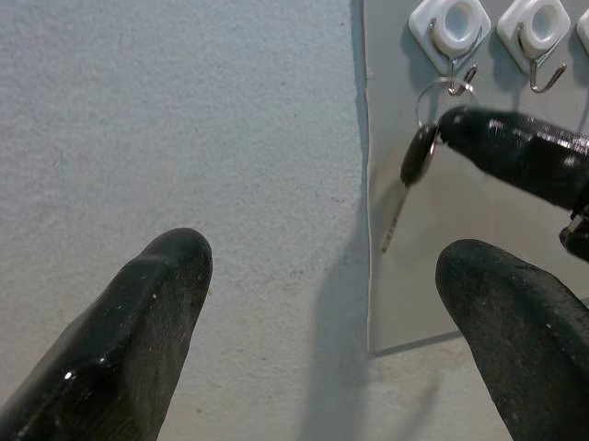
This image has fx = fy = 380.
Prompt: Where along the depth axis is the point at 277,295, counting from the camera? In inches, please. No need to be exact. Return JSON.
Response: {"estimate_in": 8}

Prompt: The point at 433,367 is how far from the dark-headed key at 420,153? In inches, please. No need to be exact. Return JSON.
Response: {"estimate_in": 6}

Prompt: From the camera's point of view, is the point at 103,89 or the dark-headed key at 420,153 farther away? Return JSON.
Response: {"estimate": "dark-headed key at 420,153"}

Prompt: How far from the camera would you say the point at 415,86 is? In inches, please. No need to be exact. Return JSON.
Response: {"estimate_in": 8}

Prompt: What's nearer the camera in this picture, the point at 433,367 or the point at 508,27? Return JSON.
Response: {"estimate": "point at 508,27"}

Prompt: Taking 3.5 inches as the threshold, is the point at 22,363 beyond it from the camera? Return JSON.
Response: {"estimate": true}

